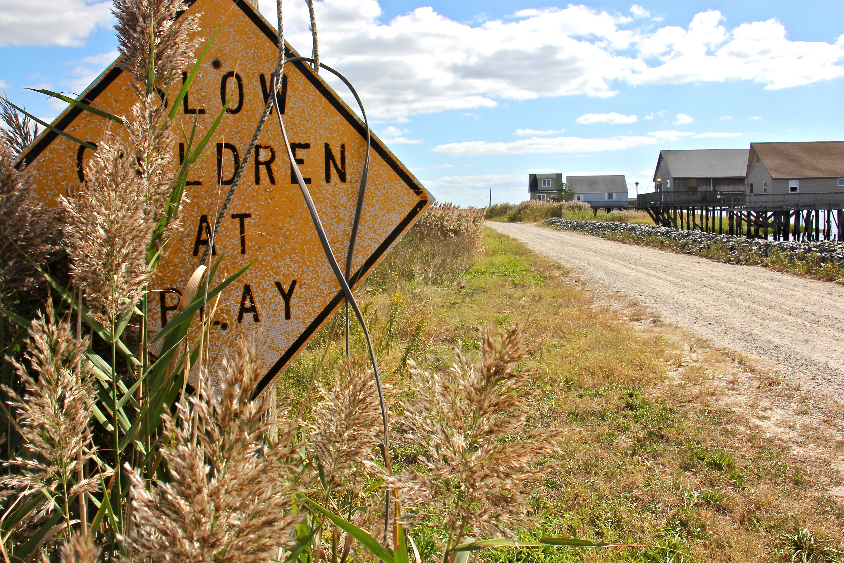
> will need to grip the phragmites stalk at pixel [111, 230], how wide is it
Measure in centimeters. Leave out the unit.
13
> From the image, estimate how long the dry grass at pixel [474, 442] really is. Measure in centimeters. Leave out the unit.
34
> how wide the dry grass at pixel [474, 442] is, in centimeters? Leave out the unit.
23
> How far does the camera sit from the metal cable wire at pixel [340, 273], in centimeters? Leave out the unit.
106
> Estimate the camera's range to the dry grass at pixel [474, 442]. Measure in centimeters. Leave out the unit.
97
